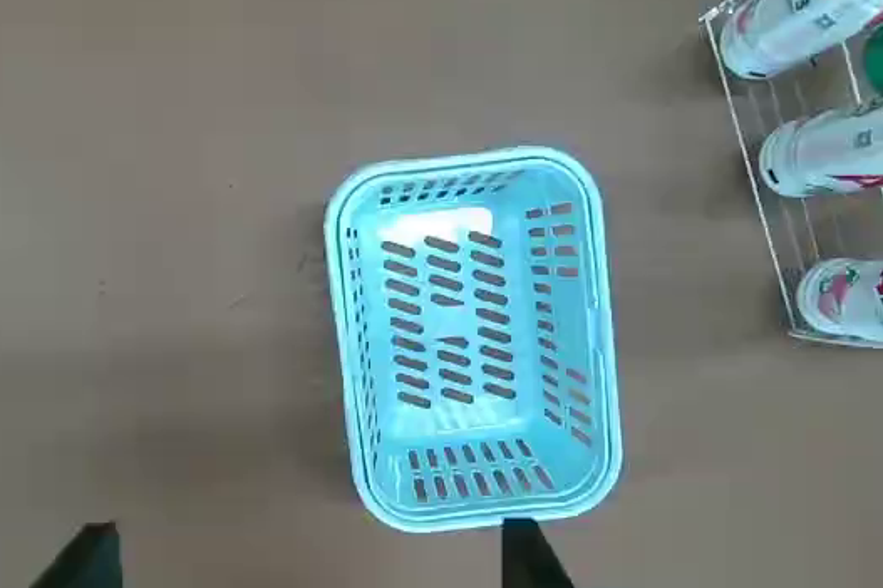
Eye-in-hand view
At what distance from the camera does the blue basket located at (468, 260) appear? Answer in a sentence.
The estimated depth of the blue basket located at (468, 260) from the camera is 61.4 centimeters.
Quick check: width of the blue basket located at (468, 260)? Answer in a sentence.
The width of the blue basket located at (468, 260) is 19.5 centimeters.
